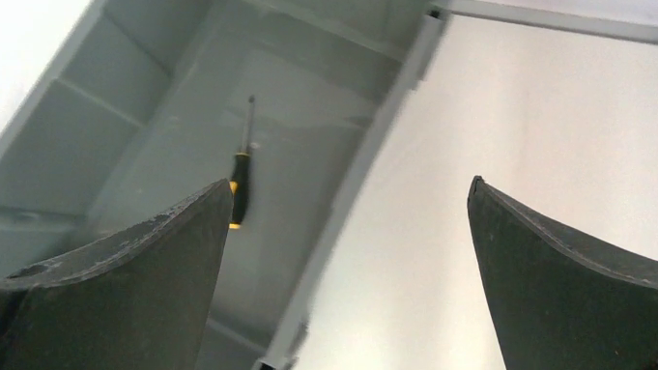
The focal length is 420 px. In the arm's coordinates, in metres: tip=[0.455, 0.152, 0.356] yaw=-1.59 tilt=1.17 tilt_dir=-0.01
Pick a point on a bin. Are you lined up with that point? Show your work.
Bin: pixel (66, 124)
Where the gripper would land, going straight down: (356, 238)
Offset right in the image ≈ -0.267 m
Offset up in the image ≈ 0.096 m
Image right, in the arm's axes = (cos(yaw), sin(yaw)) = (cos(-1.59), sin(-1.59)) = (-0.019, -1.000)
Image up, in the arm's axes = (-sin(yaw), cos(yaw)) = (1.000, -0.019)
Move = offset right × image right + offset up × image up = -0.267 × (-0.019, -1.000) + 0.096 × (1.000, -0.019) = (0.101, 0.265) m
New position = tip + move = (0.455, 0.152) + (0.101, 0.265) = (0.556, 0.417) m
Length of the move = √(0.101² + 0.265²) = 0.284 m
Lined up (within 0.02 m)? 0.284 ≥ 0.02, so no
